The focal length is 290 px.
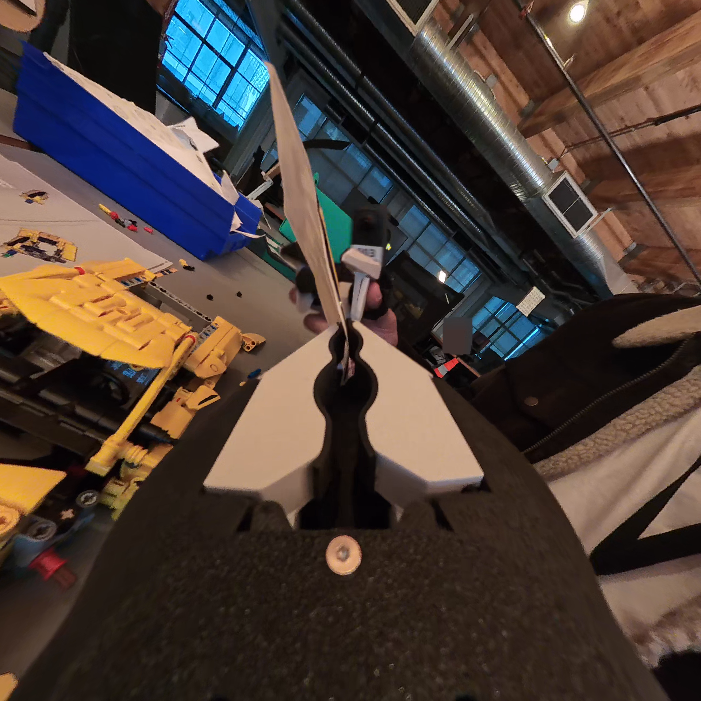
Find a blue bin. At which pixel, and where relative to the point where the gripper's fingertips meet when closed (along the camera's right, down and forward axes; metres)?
(125,159), offset (-0.305, -0.245, 0.246)

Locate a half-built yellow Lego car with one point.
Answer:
(102,322)

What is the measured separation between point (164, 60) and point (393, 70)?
369.3 cm

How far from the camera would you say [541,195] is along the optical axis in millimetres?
3293

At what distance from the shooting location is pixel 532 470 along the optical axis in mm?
68

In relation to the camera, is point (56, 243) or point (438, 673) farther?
point (56, 243)

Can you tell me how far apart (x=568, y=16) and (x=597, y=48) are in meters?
0.367

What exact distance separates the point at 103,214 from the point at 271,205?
262.7 centimetres

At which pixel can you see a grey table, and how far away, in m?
(235,280), 0.495 m

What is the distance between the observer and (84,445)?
0.117m

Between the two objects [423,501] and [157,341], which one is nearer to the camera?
[423,501]

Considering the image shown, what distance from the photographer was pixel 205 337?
0.231 metres

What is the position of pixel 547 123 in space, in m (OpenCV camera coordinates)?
(2.049, -2.360, 3.054)

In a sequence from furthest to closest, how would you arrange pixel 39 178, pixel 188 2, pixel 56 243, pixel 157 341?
pixel 188 2
pixel 39 178
pixel 56 243
pixel 157 341

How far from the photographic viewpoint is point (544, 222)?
3648 mm

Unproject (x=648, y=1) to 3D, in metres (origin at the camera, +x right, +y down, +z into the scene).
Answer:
(2.121, -2.481, 2.089)

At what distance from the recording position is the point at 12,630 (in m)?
0.100

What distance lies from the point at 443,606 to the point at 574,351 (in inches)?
15.31

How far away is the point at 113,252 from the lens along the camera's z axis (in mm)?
317

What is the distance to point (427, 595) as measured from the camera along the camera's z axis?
0.045 m
